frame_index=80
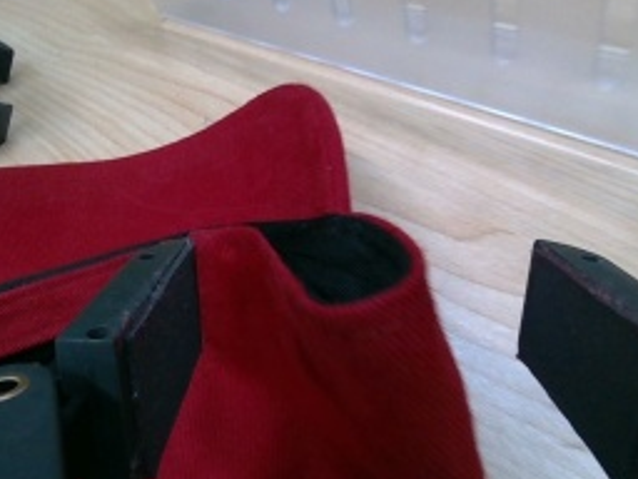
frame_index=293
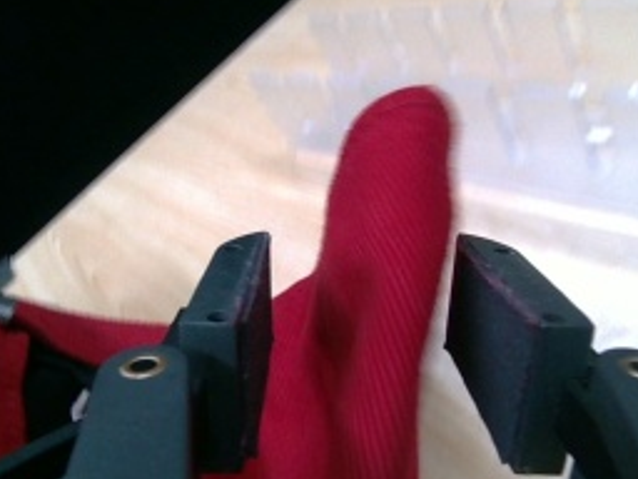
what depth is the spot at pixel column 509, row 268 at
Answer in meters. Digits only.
0.088
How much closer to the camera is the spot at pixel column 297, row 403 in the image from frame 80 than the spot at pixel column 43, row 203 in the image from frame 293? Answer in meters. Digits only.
0.610
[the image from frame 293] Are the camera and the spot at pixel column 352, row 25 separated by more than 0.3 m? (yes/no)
Yes
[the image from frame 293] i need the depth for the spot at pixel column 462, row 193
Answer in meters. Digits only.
0.298
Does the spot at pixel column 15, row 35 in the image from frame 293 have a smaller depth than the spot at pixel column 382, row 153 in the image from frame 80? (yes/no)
No
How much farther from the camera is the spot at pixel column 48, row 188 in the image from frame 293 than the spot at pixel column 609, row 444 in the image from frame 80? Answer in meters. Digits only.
0.674
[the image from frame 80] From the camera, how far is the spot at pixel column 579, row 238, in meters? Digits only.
0.183
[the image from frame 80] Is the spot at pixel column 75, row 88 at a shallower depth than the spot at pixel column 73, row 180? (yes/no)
No
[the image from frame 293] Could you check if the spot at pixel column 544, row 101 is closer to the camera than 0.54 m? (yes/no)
Yes
